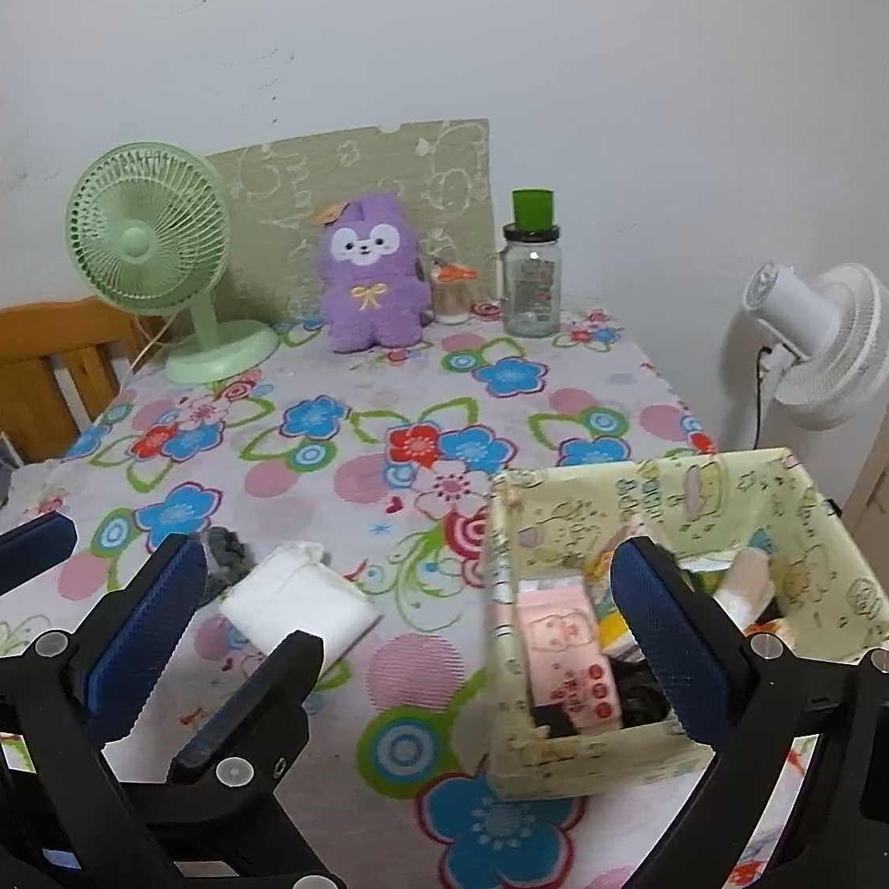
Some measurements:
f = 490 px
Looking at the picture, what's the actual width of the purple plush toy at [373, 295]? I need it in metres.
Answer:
About 0.126 m.
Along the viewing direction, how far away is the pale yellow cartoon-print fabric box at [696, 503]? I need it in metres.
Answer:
About 0.251 m.
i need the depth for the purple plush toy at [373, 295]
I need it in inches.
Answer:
About 23.8 in.
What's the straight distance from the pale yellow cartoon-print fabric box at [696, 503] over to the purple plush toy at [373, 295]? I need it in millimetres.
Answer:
About 455 mm.
